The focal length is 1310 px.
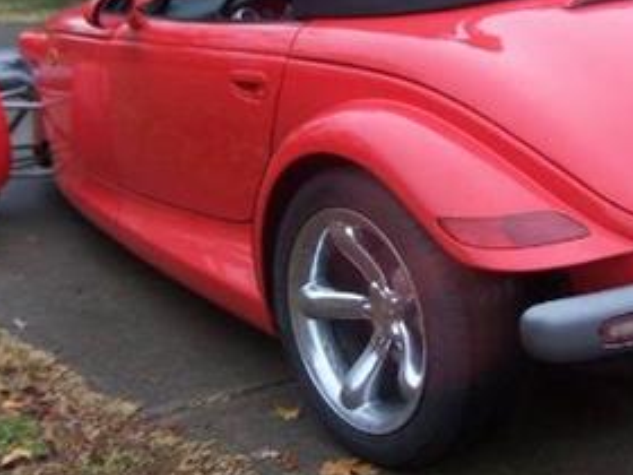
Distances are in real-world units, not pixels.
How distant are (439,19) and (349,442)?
47.2 inches

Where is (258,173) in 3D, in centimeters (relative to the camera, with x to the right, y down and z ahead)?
(-17, -19, 393)

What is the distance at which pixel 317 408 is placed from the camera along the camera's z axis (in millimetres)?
3669

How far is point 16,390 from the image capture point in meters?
4.17

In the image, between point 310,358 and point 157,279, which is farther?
point 157,279

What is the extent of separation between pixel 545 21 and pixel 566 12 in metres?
0.11

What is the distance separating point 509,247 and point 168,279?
2.39m

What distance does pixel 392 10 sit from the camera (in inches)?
148

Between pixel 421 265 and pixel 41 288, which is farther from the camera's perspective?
pixel 41 288

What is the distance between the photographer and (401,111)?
336 cm

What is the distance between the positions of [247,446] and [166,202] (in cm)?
117

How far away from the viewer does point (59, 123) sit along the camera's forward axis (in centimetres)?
547

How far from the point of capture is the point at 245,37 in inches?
158

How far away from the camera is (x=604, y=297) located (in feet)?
9.57

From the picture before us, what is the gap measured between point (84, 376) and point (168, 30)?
3.84ft

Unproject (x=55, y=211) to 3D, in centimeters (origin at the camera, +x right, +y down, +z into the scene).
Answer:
(-121, -12, 619)

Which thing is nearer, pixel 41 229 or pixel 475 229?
pixel 475 229

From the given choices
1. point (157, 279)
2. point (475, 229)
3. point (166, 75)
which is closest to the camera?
point (475, 229)

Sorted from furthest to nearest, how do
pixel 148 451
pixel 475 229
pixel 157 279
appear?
1. pixel 157 279
2. pixel 148 451
3. pixel 475 229

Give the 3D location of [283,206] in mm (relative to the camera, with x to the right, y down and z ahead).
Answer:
(-92, -88, 3757)

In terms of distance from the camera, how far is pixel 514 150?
10.3 ft

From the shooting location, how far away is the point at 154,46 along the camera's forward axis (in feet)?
14.7

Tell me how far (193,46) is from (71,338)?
1118 millimetres
